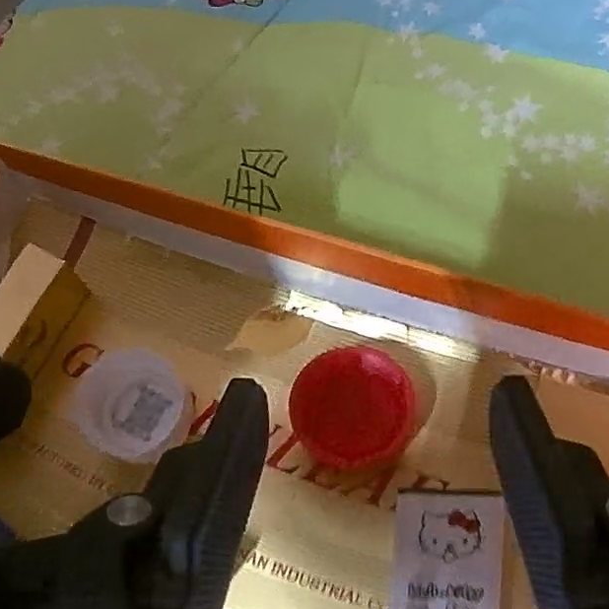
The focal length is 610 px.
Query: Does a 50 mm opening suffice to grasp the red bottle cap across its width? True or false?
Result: True
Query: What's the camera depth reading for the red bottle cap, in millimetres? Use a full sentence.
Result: The distance from the camera to the red bottle cap comes out to 143 mm.
